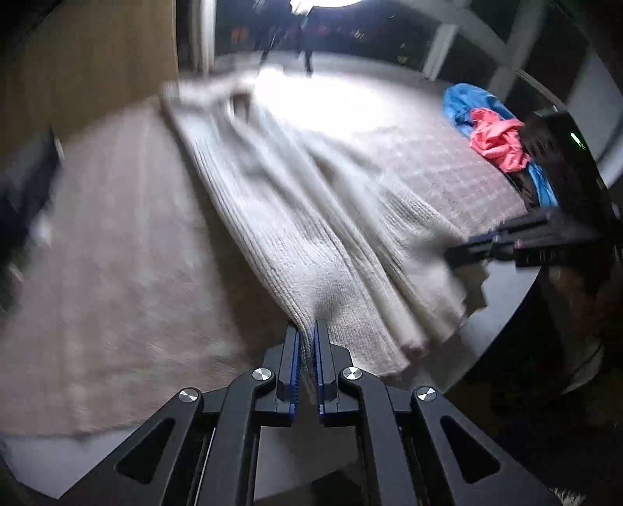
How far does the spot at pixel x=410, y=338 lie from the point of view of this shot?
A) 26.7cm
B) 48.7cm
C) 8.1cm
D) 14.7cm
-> D) 14.7cm
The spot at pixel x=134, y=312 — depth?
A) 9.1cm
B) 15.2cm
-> B) 15.2cm
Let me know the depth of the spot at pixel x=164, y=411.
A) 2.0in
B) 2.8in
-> A) 2.0in
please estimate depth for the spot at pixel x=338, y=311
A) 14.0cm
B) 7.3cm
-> A) 14.0cm
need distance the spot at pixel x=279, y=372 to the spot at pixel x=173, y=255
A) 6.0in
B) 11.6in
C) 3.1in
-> A) 6.0in
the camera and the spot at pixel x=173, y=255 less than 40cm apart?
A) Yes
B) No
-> A) Yes
